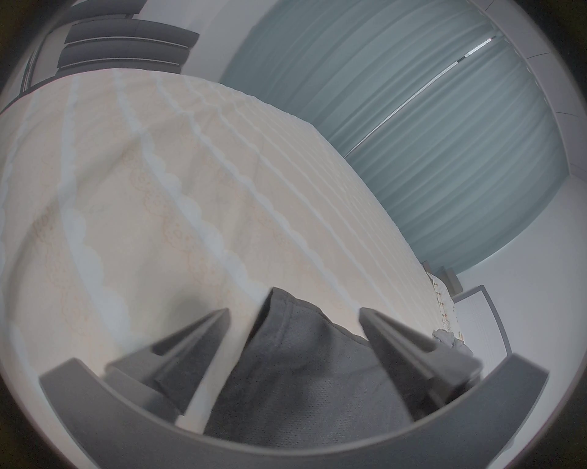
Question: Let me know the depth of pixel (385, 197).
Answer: 46.9 in, roughly.

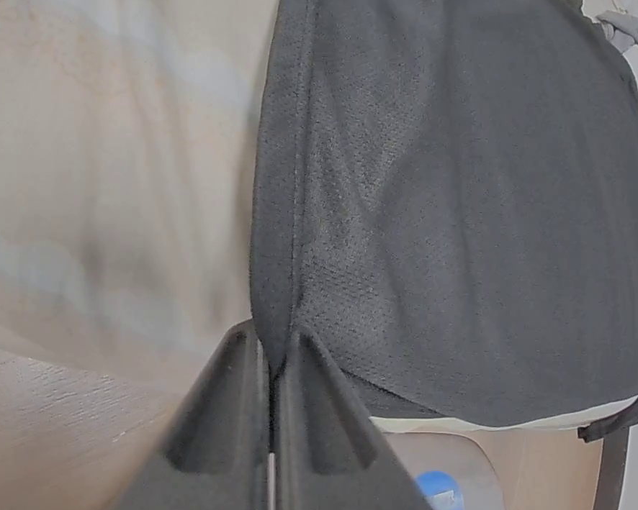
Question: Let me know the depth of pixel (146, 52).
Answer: 3.5 in, roughly.

